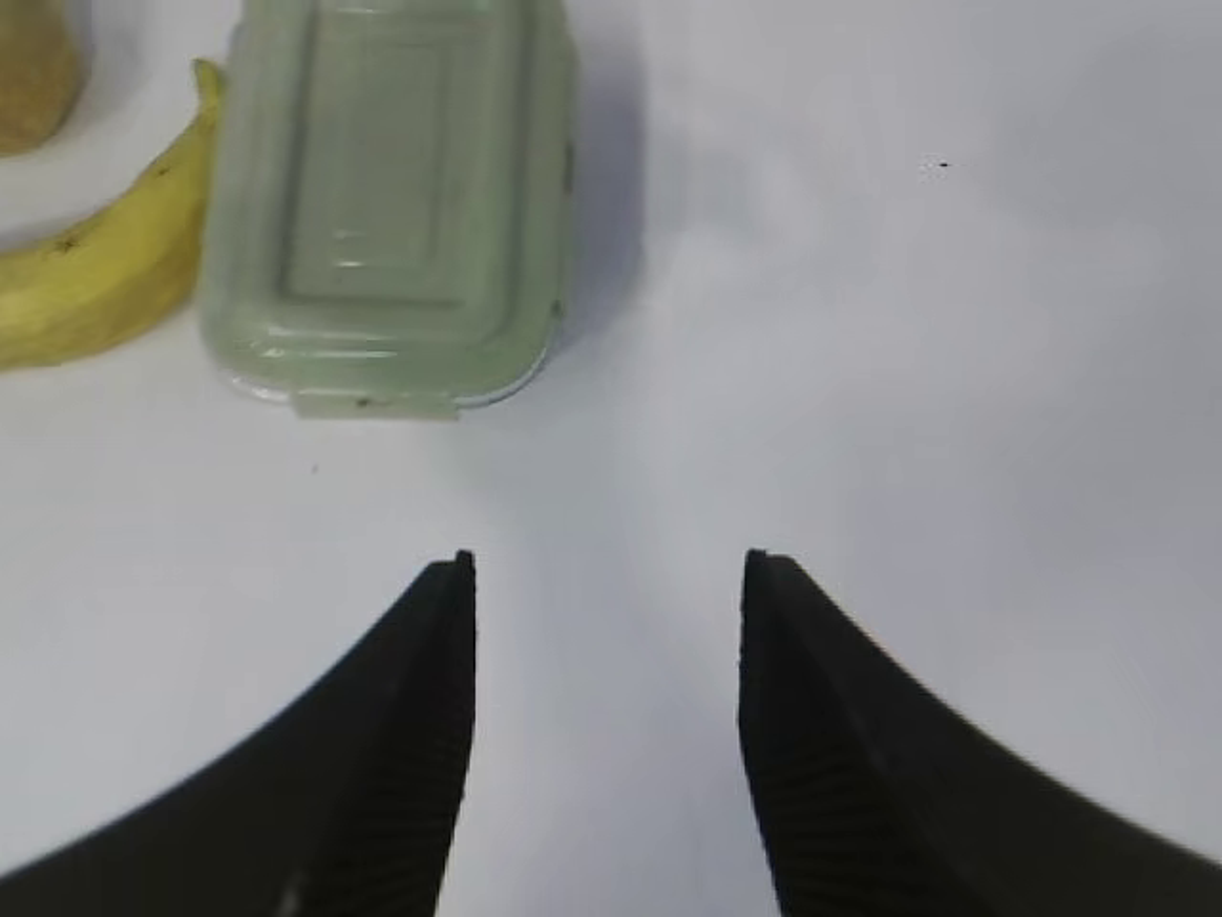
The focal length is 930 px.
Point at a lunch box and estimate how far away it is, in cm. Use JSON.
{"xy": [390, 201], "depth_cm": 26.6}
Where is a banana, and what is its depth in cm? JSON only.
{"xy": [105, 258], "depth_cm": 29.1}
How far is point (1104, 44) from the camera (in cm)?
36.3
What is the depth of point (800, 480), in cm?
32.5
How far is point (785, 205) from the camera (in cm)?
34.5
